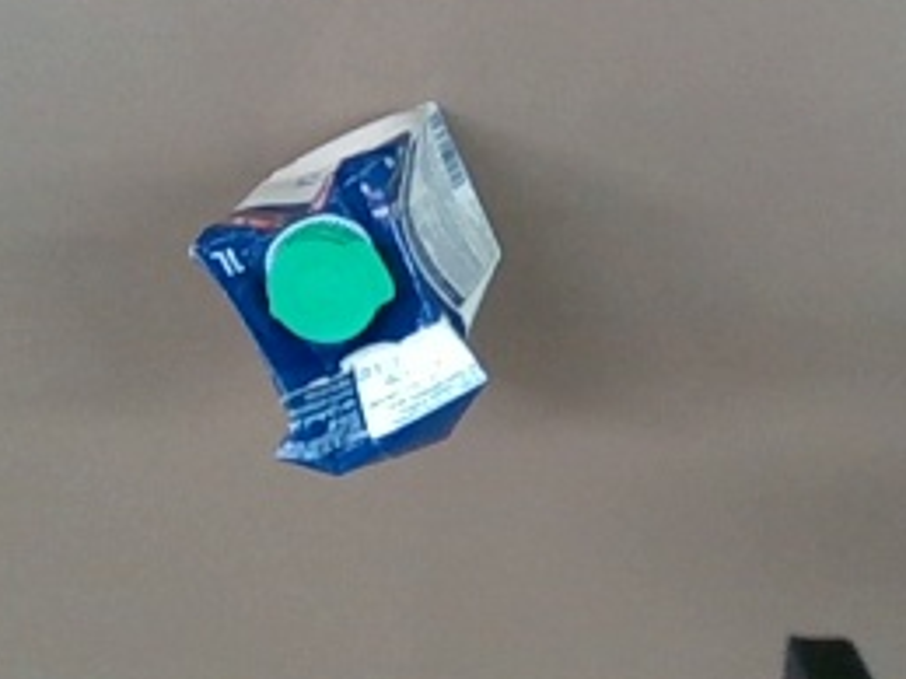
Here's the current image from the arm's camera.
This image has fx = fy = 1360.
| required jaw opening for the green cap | 35 millimeters |
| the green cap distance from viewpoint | 389 millimeters |
